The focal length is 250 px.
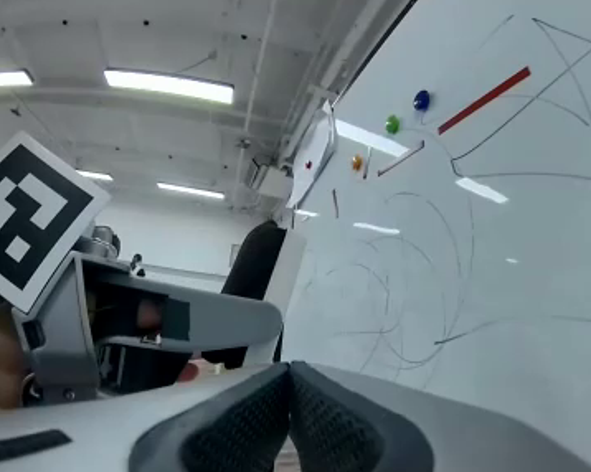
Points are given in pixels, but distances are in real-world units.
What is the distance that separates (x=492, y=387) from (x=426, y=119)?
323mm

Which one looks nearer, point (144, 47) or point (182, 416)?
point (182, 416)

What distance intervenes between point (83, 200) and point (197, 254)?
5793 mm

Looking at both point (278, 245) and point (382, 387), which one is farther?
point (278, 245)

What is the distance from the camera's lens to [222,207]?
5.800 meters

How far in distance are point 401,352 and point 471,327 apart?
0.104 metres

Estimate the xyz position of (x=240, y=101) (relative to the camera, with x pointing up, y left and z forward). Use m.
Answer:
(1.726, 0.702, 2.933)

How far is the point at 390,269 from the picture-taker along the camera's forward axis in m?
0.337

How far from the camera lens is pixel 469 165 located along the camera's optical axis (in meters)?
0.233

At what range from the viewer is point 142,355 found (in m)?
0.123

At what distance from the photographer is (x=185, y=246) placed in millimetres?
5389

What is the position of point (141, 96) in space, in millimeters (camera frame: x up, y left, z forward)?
(1917, 2097, 2828)

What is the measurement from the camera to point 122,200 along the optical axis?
16.619 ft

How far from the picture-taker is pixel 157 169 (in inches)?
172.97

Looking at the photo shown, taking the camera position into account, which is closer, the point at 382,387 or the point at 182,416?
the point at 182,416

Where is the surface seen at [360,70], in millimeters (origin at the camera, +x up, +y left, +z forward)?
(395, -156, 523)

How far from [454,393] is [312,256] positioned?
0.460m

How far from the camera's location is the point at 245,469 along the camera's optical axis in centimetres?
7.0

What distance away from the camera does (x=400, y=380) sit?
0.269 metres

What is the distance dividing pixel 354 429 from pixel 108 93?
168.31 inches

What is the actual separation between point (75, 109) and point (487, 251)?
5.037m

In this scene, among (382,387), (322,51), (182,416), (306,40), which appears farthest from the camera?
(306,40)

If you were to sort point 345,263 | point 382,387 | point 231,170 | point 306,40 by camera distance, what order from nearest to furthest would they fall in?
point 382,387, point 345,263, point 306,40, point 231,170
